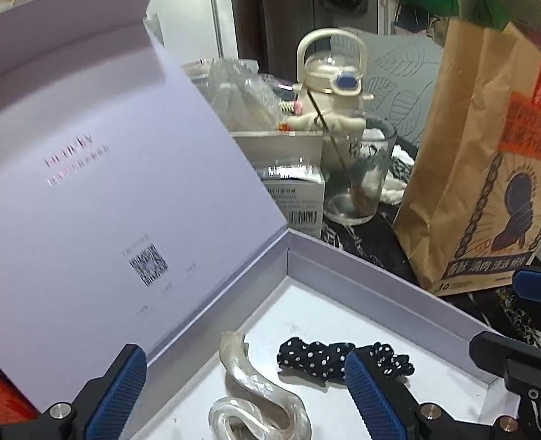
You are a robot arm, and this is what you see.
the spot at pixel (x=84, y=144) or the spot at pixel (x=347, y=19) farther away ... spot at pixel (x=347, y=19)
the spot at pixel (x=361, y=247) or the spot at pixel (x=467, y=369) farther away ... spot at pixel (x=361, y=247)
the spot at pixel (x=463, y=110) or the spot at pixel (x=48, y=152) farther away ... spot at pixel (x=463, y=110)
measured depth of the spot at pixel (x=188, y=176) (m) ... 0.198
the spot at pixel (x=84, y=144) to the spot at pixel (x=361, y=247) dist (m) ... 0.270
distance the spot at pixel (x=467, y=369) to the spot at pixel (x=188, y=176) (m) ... 0.264
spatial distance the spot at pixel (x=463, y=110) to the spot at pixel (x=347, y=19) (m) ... 2.191
